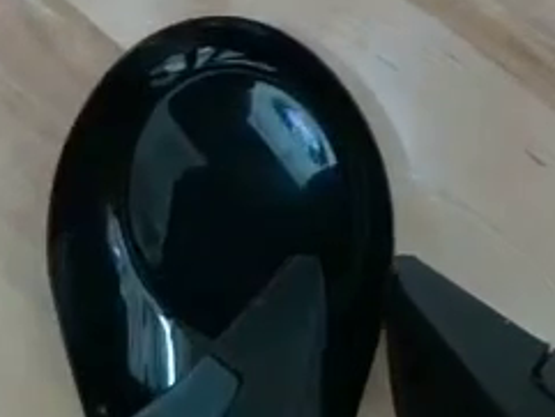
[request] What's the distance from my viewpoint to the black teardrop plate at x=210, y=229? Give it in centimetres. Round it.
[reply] 11 centimeters
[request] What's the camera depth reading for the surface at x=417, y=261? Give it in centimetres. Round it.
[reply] 10 centimeters
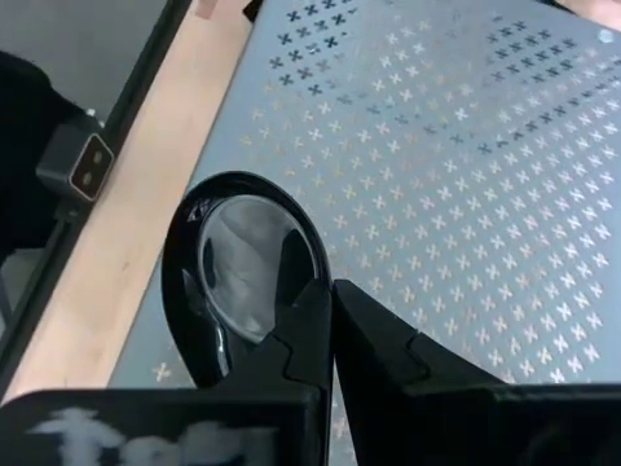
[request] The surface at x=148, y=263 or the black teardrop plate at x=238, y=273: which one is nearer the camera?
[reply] the black teardrop plate at x=238, y=273
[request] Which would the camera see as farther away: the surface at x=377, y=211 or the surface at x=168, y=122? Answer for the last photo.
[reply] the surface at x=168, y=122
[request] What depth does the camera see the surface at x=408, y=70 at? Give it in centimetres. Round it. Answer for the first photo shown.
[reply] 11 centimeters
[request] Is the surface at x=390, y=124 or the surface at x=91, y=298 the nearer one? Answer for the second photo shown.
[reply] the surface at x=390, y=124
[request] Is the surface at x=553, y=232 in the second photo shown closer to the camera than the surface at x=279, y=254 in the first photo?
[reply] no
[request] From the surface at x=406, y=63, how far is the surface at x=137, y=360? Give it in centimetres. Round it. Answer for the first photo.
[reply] 6 centimeters
